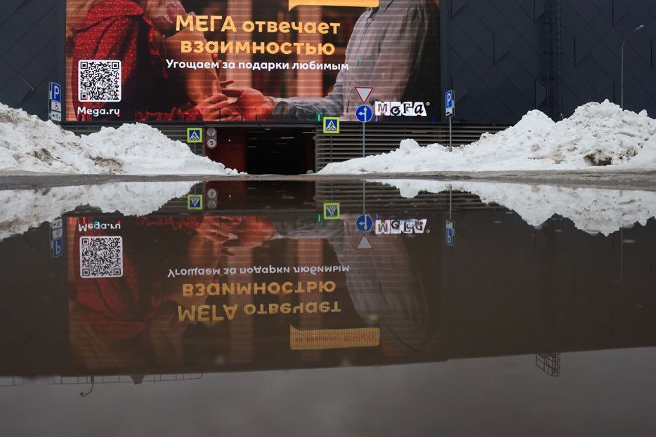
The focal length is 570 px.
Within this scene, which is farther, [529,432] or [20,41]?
[20,41]

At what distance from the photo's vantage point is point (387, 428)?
1220 millimetres

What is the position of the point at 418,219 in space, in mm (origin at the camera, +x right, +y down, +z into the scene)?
(883, 5, 5619)

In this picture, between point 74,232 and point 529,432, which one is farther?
point 74,232

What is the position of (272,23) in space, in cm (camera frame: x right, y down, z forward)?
(-273, -964, 2782)

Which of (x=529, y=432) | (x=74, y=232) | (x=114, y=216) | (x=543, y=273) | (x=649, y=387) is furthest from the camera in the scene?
(x=114, y=216)

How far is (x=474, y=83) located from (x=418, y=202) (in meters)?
23.8

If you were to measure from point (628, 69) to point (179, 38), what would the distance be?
24126 mm

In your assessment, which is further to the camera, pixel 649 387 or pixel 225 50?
pixel 225 50

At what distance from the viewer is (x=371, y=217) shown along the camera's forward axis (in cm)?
592

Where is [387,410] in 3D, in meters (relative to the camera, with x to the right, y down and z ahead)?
(0.13, 0.43, 1.30)

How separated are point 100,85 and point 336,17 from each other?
12.0 m

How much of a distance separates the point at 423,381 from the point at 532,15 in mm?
32883

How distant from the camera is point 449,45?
2931cm

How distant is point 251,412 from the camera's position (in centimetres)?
130

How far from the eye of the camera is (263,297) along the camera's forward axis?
7.91ft

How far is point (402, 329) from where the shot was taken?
196 cm

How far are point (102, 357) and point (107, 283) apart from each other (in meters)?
1.10

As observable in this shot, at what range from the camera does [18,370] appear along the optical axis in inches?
61.1

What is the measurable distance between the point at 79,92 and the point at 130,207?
22771mm

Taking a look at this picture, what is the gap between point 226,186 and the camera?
14121 millimetres

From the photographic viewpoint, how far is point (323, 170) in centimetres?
2671

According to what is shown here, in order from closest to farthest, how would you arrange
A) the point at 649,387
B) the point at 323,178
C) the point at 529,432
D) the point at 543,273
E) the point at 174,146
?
the point at 529,432 → the point at 649,387 → the point at 543,273 → the point at 323,178 → the point at 174,146
